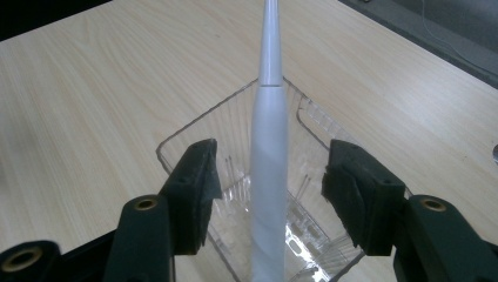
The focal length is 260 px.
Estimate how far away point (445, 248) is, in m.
0.053
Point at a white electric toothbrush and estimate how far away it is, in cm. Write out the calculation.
Location: (268, 138)
Edge pixels: (251, 140), (287, 140)
Span in pixels = 287 − 251 = 36 px
Physical span ≈ 2.1 cm
Distance = focal length × physical span ÷ span in pixels = 260 × 2.1 ÷ 36 = 15.2 cm
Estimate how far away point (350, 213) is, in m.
0.083
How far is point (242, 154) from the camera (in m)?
0.211
